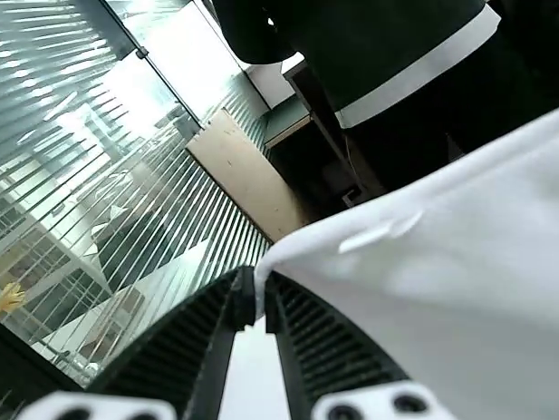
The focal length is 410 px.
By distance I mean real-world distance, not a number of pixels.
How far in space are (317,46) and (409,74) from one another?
0.212m

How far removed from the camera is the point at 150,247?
1206 mm

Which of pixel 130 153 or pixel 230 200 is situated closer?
pixel 130 153

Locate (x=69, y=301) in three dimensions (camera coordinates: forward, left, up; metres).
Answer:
(0.903, 0.463, -0.202)

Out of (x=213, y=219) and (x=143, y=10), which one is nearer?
(x=213, y=219)

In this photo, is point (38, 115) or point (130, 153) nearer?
point (38, 115)

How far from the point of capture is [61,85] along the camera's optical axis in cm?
124.8

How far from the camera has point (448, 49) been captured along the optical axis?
2.575 feet

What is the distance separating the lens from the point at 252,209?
181.7 cm

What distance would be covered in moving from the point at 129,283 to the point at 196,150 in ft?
2.534

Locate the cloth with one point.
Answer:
(441, 293)

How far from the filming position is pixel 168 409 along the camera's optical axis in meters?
0.070

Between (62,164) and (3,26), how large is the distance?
0.464 m

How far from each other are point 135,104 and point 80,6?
44.9 centimetres

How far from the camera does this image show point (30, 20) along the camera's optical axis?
128.2 cm

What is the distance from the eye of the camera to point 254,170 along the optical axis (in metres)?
1.903

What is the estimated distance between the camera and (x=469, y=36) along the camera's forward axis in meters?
0.780

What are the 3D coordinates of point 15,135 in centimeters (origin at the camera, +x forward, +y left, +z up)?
(100.7, 64.9, 18.3)
